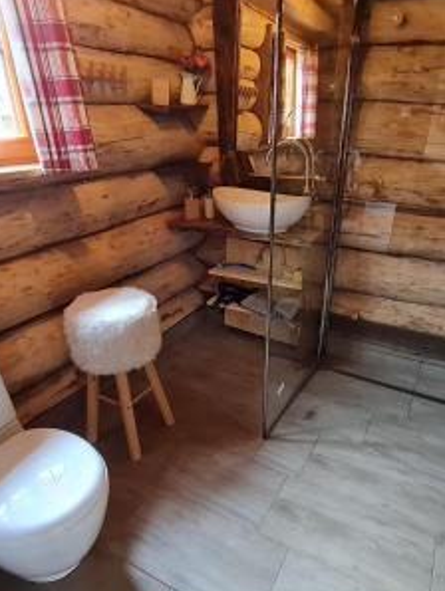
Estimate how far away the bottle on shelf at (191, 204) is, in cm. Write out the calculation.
Edges: (192, 188), (192, 221)
True span ≈ 20.8 cm
Apparent span = 221 − 188 = 33 px
Focal length ≈ 400 px
Distance = focal length × true span / apparent span = 400 × 20.8 / 33 = 252.1 cm
